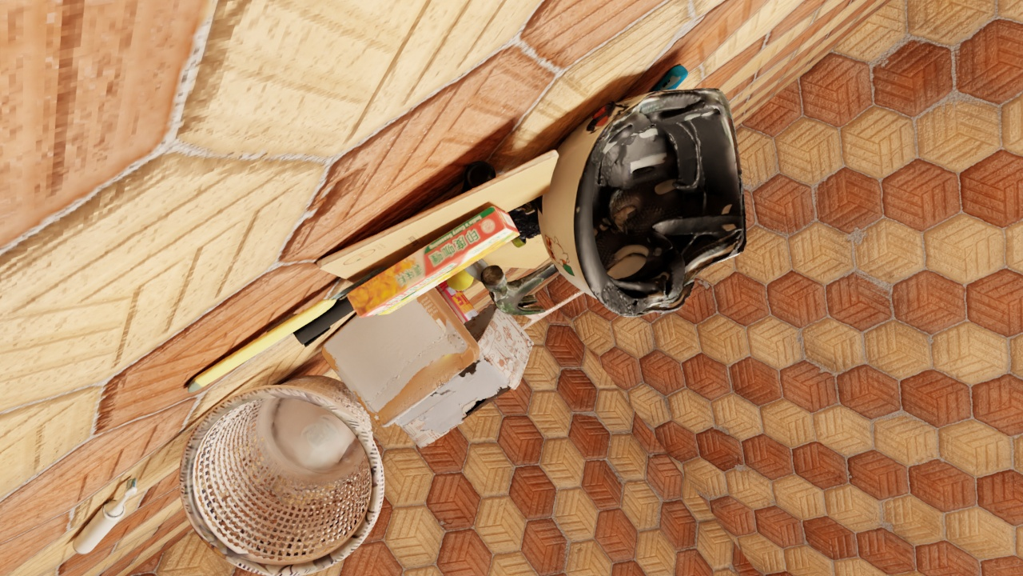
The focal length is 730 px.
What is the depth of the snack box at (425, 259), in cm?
67.8
